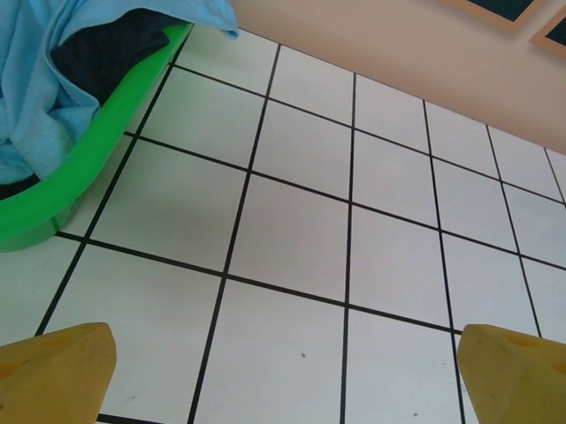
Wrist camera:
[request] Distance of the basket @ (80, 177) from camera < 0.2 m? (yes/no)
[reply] Yes.
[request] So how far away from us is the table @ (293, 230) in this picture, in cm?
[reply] 29.6 cm.
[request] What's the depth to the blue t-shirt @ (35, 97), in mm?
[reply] 180 mm.
